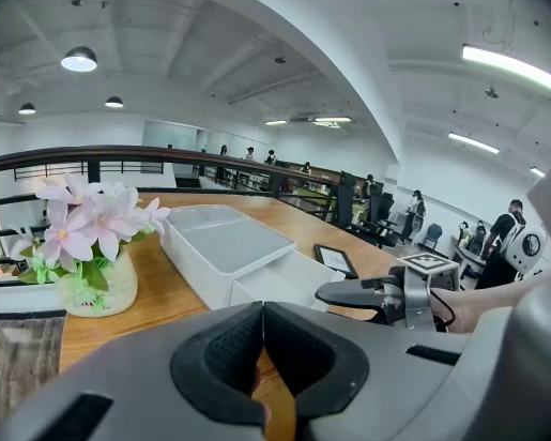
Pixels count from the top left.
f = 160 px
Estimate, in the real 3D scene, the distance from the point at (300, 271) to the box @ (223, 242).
0.5ft.
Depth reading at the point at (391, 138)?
10.1ft.
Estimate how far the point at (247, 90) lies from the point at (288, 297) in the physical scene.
19.4ft.
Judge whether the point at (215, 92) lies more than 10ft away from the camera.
Yes.
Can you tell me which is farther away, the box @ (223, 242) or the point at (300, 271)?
The point at (300, 271).
